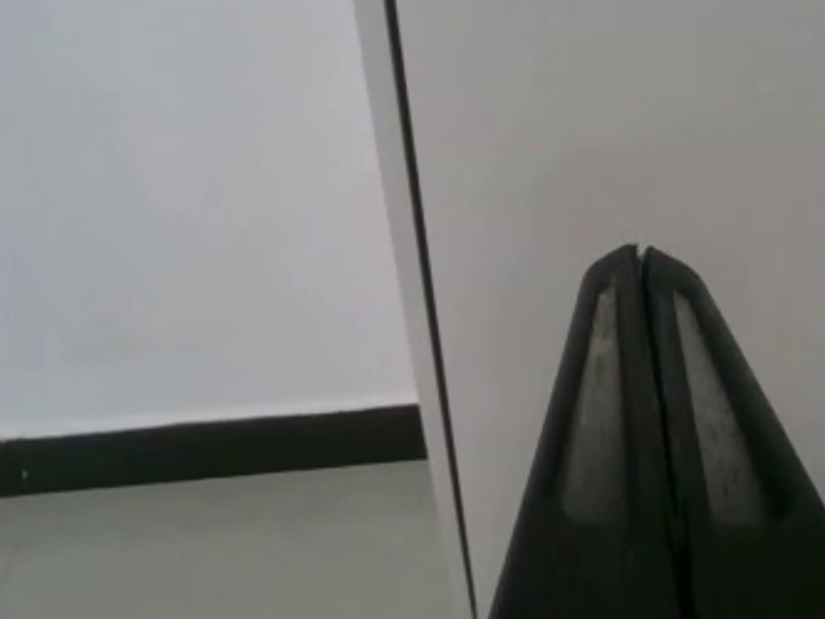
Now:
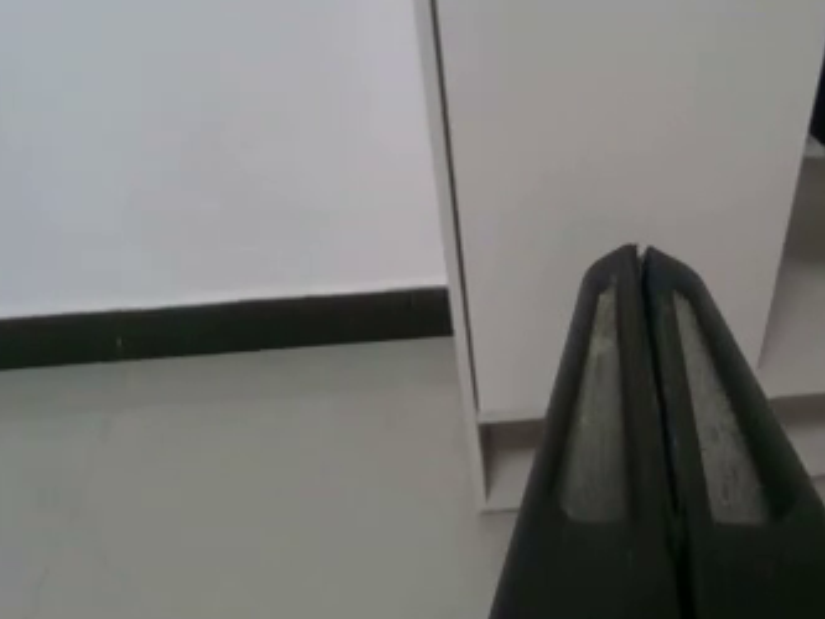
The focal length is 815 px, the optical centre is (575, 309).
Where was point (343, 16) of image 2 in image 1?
[283, 76]
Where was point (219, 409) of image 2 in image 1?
[139, 566]
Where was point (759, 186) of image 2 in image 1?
out of view
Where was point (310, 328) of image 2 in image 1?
[260, 454]
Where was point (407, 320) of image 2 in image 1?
[382, 443]
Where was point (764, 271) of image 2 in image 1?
out of view
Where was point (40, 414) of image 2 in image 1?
out of view
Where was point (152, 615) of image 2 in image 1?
out of view
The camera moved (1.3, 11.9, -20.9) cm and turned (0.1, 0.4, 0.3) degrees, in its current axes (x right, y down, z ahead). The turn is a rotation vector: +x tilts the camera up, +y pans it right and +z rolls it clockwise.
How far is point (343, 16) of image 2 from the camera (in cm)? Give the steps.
In image 1: (283, 76)
Lens distortion: small
Corrected for the turn = (283, 76) rotated by (-0.1, -0.4, -0.3) degrees = (275, 78)
Parallax in x = 275 - 343 = -68 px
Pixels from centre = 275 - 575 = -300 px
Depth = (focal length × move right - pixels from centre × move ahead) / parallax = (815 × 1.3 - (-300) × (-20.9)) / (-68) = (1059.5 - 6270) / (-68) = -5210.5 / (-68) = 76.6 cm
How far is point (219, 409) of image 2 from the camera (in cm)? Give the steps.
In image 1: (139, 566)
Lens distortion: small
Corrected for the turn = (139, 566) rotated by (-0.1, -0.4, -0.3) degrees = (133, 571)
Parallax in y = 571 - 409 = 162 px
Pixels from centre = 571 - 309 = 262 px
Depth = (focal length × move down - pixels from centre × move ahead) / parallax = (815 × 11.9 - 262 × (-20.9)) / 162 = (9698.5 - (-5475.8)) / 162 = 15174.3 / 162 = 93.7 cm
